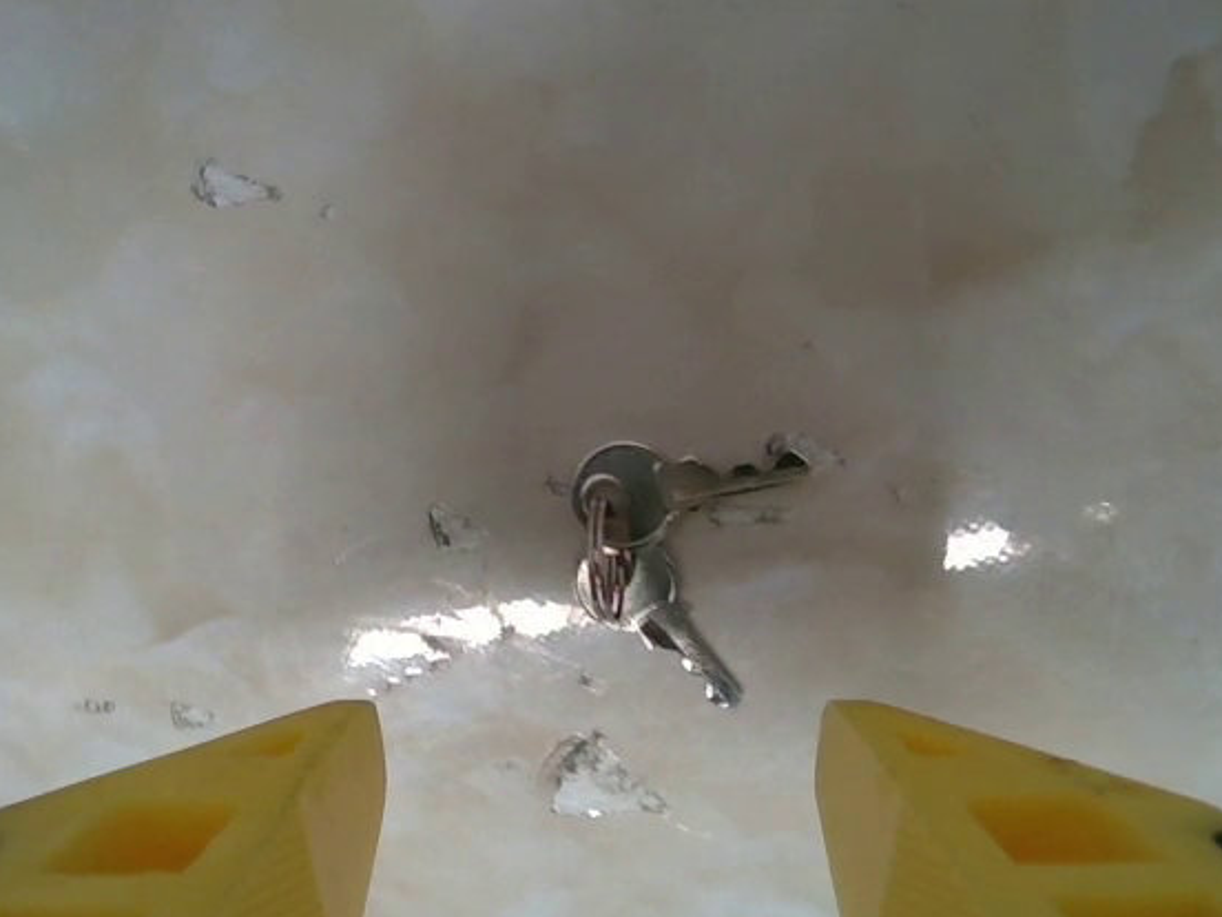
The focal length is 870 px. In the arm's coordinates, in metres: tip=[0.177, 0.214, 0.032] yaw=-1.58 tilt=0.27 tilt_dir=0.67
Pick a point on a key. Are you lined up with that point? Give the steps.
Key: at (629, 488)
Spot straight below the gripper: (633, 624)
Error right in the picture ≈ -0.001 m
Error up in the picture ≈ 0.020 m
Picture right, in the arm's axes = (cos(yaw), sin(yaw)) = (cos(-1.58), sin(-1.58)) = (-0.009, -1.000)
Picture up, in the arm's axes = (-sin(yaw), cos(yaw)) = (1.000, -0.009)
Move = error right · picture right + error up · picture up = -0.001 · (-0.009, -1.000) + 0.020 · (1.000, -0.009) = (0.020, 0.001) m
New position = tip + move = (0.177, 0.214) + (0.020, 0.001) = (0.197, 0.215) m
Length of the move = √(0.020² + 0.001²) = 0.02002 m
Lined up (within 0.02 m)? 0.02002 ≥ 0.02, so no
